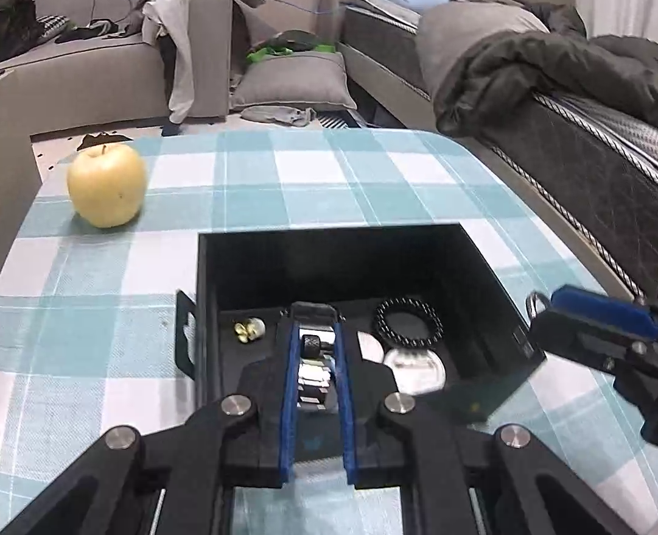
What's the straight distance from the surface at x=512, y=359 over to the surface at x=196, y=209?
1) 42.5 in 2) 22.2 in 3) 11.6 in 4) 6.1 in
3
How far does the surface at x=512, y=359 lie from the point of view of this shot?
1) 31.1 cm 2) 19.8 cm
2
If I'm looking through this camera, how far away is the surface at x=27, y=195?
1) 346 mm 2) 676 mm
1
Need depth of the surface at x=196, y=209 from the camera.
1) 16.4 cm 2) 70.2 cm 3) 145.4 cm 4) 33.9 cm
4
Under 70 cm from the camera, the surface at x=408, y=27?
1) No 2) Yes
1
